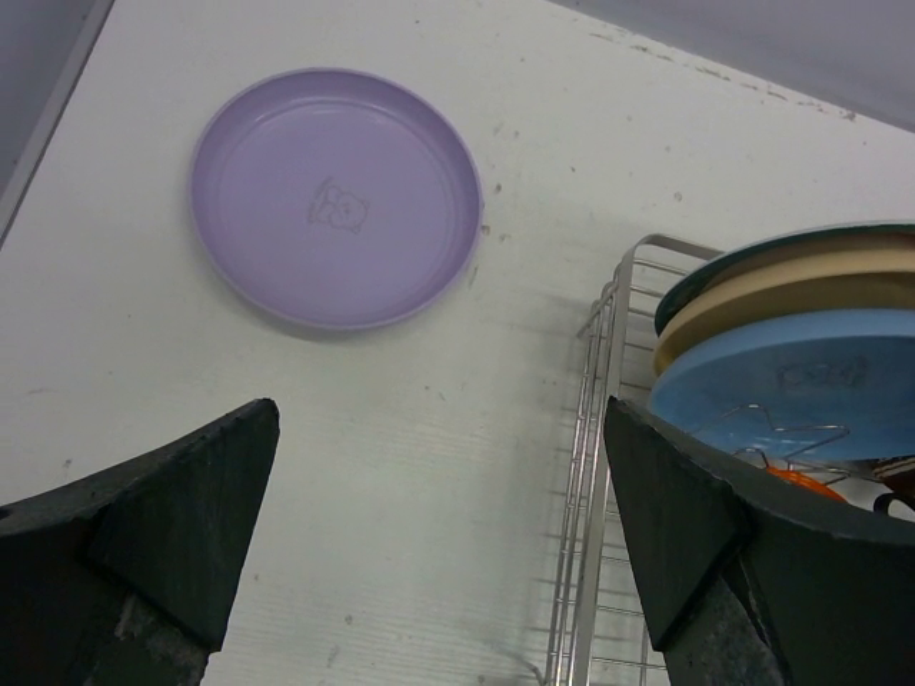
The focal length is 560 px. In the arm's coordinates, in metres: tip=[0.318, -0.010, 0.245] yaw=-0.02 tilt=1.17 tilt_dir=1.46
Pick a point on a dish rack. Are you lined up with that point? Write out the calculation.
Dish rack: at (618, 332)
Where the gripper would land if lowered straight down: (371, 492)
Error right in the picture: about 0.124 m
Error up in the picture: about 0.084 m
Picture right, in the arm's axes = (cos(yaw), sin(yaw)) = (cos(-0.02), sin(-0.02)) = (1.000, -0.020)
Picture up, in the arm's axes = (-sin(yaw), cos(yaw)) = (0.020, 1.000)
Move = error right * picture right + error up * picture up = 0.124 * (1.000, -0.020) + 0.084 * (0.020, 1.000) = (0.126, 0.082) m
New position = tip + move = (0.318, -0.010) + (0.126, 0.082) = (0.444, 0.072) m
Length of the move = sqrt(0.126^2 + 0.082^2) = 0.150 m
Lined up (within 0.02 m)? 0.150 >= 0.02, so no
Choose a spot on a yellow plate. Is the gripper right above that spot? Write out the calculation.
Yellow plate: at (859, 277)
Where the gripper would land if lowered straight down: (371, 492)
Error right in the picture: about 0.208 m
Error up in the picture: about 0.090 m
Picture right, in the arm's axes = (cos(yaw), sin(yaw)) = (cos(-0.02), sin(-0.02)) = (1.000, -0.020)
Picture up, in the arm's axes = (-sin(yaw), cos(yaw)) = (0.020, 1.000)
Move = error right * picture right + error up * picture up = 0.208 * (1.000, -0.020) + 0.090 * (0.020, 1.000) = (0.210, 0.086) m
New position = tip + move = (0.318, -0.010) + (0.210, 0.086) = (0.528, 0.076) m
Length of the move = sqrt(0.210^2 + 0.086^2) = 0.227 m
Lined up (within 0.02 m)? 0.227 >= 0.02, so no
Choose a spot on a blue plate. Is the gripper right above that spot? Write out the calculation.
Blue plate: at (818, 385)
Where the gripper would land if lowered straight down: (371, 492)
Error right in the picture: about 0.250 m
Error up in the picture: about 0.059 m
Picture right, in the arm's axes = (cos(yaw), sin(yaw)) = (cos(-0.02), sin(-0.02)) = (1.000, -0.020)
Picture up, in the arm's axes = (-sin(yaw), cos(yaw)) = (0.020, 1.000)
Move = error right * picture right + error up * picture up = 0.250 * (1.000, -0.020) + 0.059 * (0.020, 1.000) = (0.251, 0.054) m
New position = tip + move = (0.318, -0.010) + (0.251, 0.054) = (0.569, 0.044) m
Length of the move = sqrt(0.251^2 + 0.054^2) = 0.257 m
Lined up (within 0.02 m)? 0.257 >= 0.02, so no
